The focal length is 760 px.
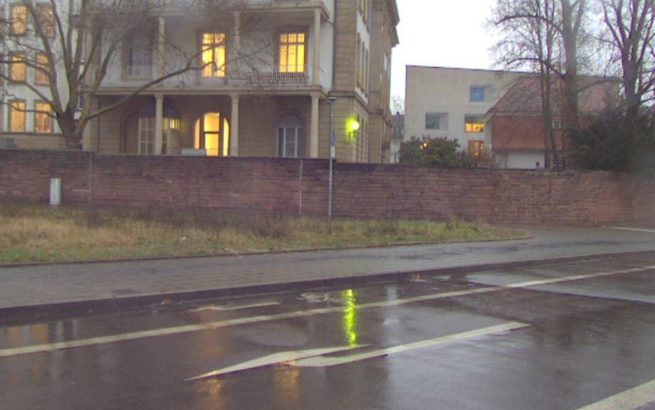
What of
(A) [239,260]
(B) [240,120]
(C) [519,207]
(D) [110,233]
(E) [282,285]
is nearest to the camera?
(E) [282,285]

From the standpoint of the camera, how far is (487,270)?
51.1ft

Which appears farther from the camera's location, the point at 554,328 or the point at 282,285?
the point at 282,285

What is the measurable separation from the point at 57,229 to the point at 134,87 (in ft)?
90.3

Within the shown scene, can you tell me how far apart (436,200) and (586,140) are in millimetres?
8407

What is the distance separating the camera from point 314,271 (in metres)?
12.9

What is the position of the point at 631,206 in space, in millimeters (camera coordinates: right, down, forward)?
(13065, 38, 35131)

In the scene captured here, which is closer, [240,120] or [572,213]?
[572,213]

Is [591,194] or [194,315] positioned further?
[591,194]

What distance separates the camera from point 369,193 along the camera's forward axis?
31.1 metres

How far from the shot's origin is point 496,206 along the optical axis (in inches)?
1265

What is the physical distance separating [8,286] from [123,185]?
74.3ft

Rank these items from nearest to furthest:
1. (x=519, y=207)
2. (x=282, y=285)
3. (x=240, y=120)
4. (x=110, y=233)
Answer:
(x=282, y=285) → (x=110, y=233) → (x=519, y=207) → (x=240, y=120)

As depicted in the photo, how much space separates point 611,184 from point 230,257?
974 inches

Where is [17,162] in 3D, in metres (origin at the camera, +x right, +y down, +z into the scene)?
(-13.90, -1.83, 32.38)

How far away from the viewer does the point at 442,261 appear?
51.2 feet

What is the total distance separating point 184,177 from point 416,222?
34.8ft

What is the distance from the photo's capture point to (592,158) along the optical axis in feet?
114

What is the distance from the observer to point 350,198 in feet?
102

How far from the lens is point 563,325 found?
9.20 meters

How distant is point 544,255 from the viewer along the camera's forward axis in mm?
17902

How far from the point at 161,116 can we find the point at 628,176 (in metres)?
23.5

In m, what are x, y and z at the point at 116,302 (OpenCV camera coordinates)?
(-2.74, 1.22, 9.57)
